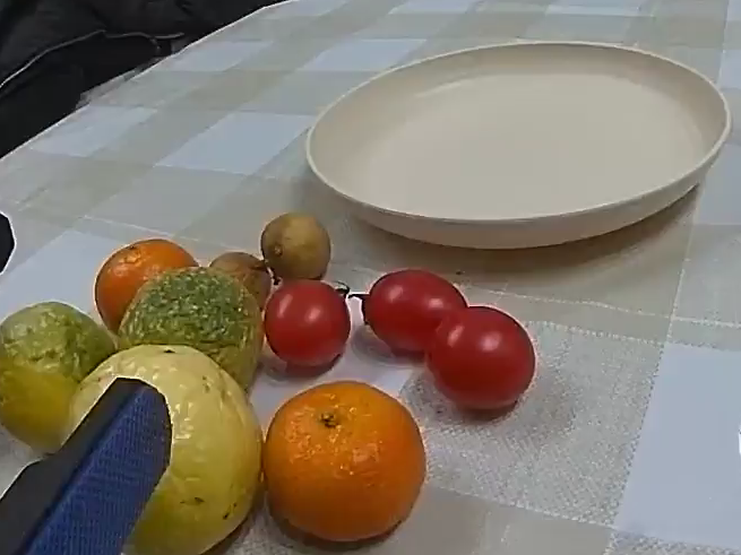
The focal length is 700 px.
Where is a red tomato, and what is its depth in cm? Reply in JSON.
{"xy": [408, 302], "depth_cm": 22.5}
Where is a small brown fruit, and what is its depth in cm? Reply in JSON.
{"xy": [295, 245], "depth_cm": 26.7}
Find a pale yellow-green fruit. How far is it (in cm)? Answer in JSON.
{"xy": [207, 485], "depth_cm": 14.9}
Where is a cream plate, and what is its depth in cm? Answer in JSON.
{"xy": [509, 144], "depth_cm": 35.7}
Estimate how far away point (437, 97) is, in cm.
39.7
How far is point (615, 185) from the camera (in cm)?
30.5
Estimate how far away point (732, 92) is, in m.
0.388
